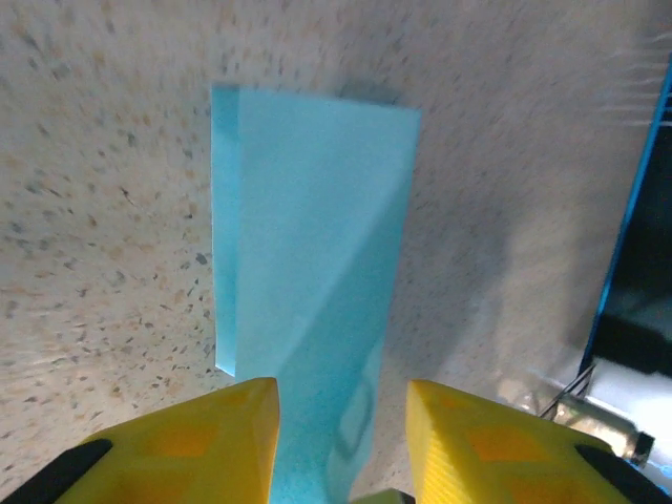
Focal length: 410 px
Prompt: How far back from the lens is the light-blue paper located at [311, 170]? Reply in plain English.
Response: The depth at the light-blue paper is 15.2 cm.

Prompt: How far to the left or right of where the gripper is pointing is the light-blue paper? Reply in plain English.
Response: The TCP must translate sideways to align with the light-blue paper, by 1.2 cm to the left.

Prompt: State the up/down offset of the light-blue paper from the gripper's pointing line in the gripper's own frame. Reply in plain English.
Response: Seen from the wrist camera, the light-blue paper sits off the gripper axis vertically, at 3.0 cm up.

